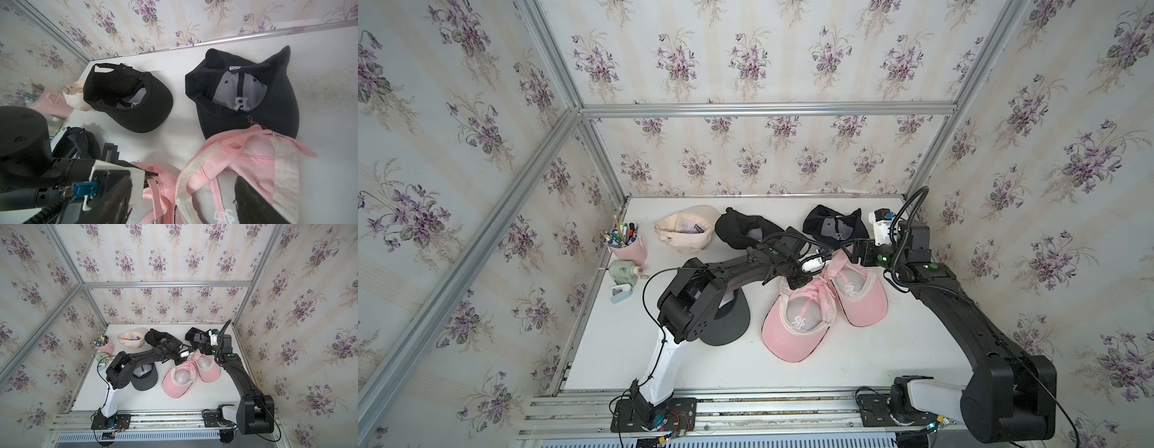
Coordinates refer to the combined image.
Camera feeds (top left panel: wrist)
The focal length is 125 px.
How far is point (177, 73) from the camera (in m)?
0.428
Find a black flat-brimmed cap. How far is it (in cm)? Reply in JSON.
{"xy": [139, 114], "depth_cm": 34.9}
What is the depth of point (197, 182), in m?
0.221
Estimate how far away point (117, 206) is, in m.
0.079
